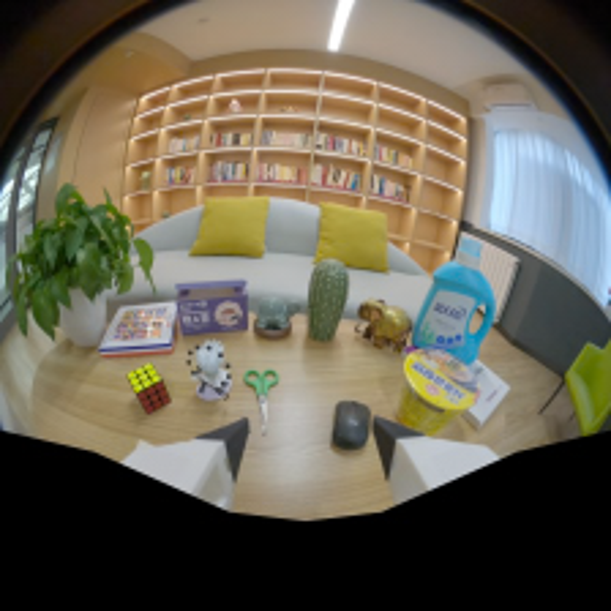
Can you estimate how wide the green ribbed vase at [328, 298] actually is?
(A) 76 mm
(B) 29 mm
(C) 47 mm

(A)

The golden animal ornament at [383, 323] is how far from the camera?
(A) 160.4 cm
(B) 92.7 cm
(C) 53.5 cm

(C)

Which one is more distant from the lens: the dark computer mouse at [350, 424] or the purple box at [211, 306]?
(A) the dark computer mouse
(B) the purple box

(B)

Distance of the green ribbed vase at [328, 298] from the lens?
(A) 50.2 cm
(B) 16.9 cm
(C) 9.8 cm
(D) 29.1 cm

(A)

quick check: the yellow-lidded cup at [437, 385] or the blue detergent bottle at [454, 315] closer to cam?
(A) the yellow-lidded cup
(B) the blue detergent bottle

(A)

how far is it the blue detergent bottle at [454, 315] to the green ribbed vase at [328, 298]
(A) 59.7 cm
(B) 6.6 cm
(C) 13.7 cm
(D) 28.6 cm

(D)

